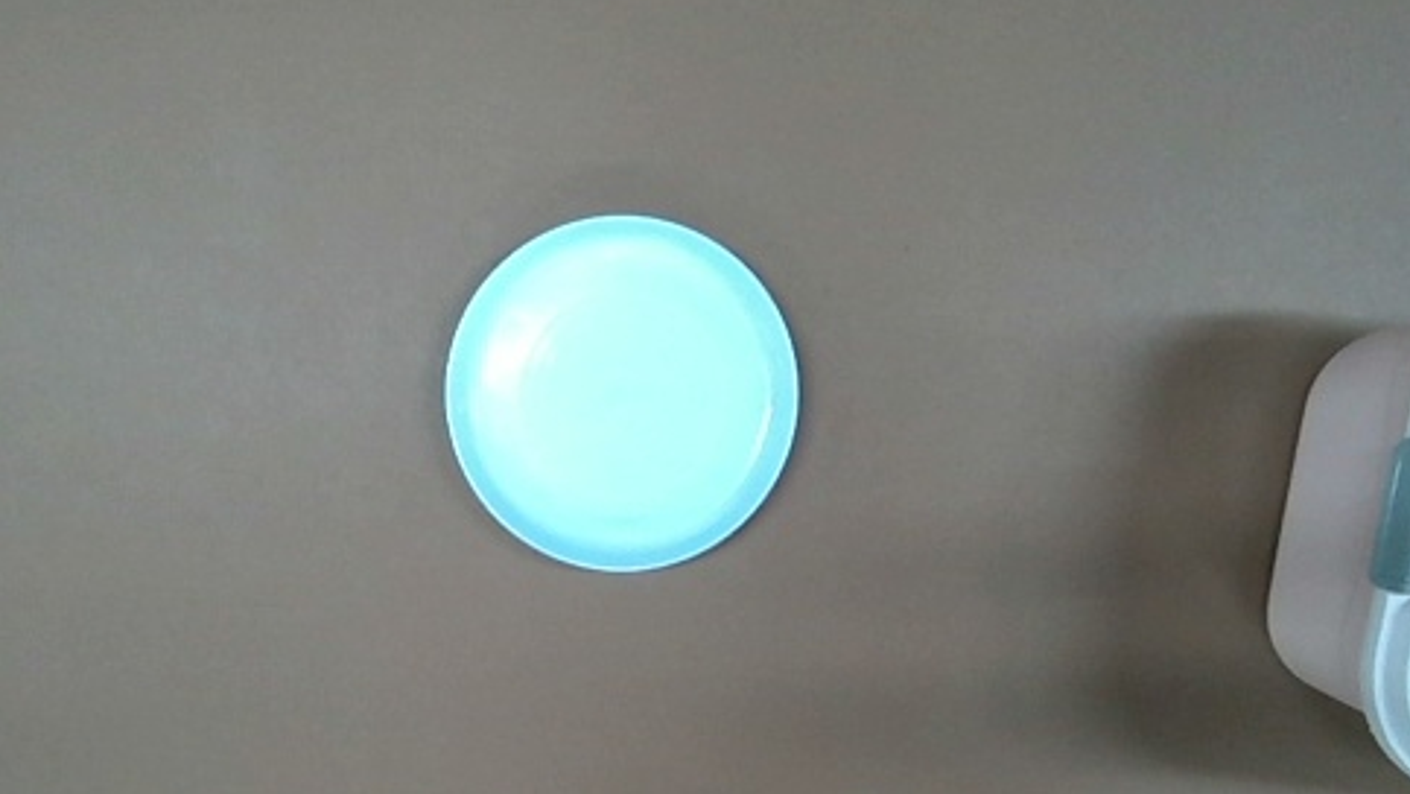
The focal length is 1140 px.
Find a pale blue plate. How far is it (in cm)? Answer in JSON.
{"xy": [623, 380], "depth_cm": 60.6}
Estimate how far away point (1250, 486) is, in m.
0.621
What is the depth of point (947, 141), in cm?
59.8
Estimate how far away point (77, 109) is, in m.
0.594
